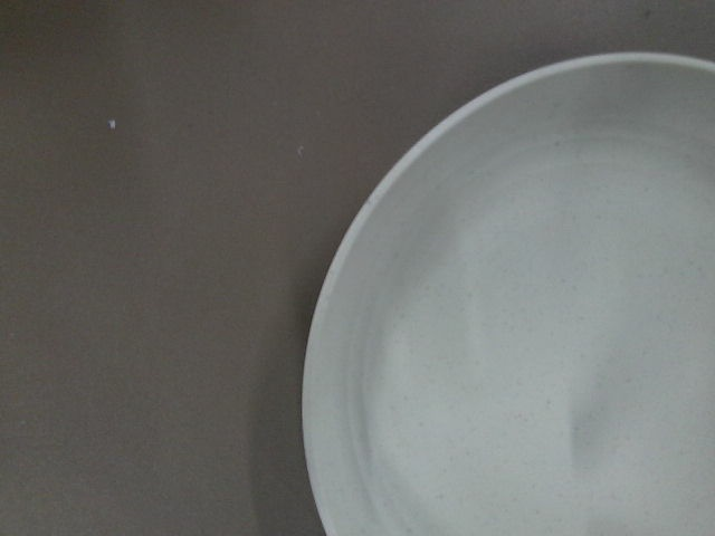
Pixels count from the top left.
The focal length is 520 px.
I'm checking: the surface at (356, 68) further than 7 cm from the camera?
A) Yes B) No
A)
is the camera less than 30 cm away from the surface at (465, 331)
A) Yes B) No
A)
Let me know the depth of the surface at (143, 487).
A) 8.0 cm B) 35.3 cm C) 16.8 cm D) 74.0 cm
C)
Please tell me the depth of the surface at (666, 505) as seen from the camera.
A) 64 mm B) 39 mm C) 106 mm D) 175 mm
D)
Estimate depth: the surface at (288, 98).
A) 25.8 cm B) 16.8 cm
B)
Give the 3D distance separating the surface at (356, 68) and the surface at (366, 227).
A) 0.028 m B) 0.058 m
B)
